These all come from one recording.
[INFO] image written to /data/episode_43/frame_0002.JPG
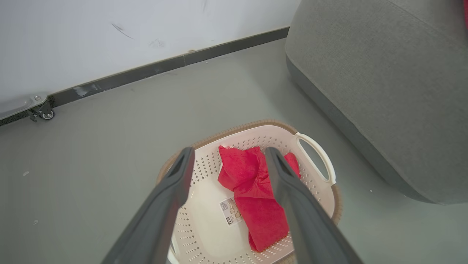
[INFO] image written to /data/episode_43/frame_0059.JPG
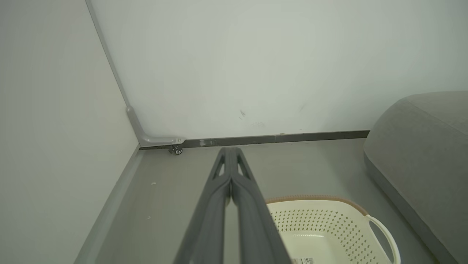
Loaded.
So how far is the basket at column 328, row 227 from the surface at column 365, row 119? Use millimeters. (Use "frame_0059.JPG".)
636 mm.

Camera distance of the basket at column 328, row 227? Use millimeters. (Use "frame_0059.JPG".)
529 mm.

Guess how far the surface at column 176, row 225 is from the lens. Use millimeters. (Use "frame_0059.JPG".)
609 mm.

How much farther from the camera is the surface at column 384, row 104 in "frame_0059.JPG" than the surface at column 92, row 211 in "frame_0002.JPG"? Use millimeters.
386 mm.

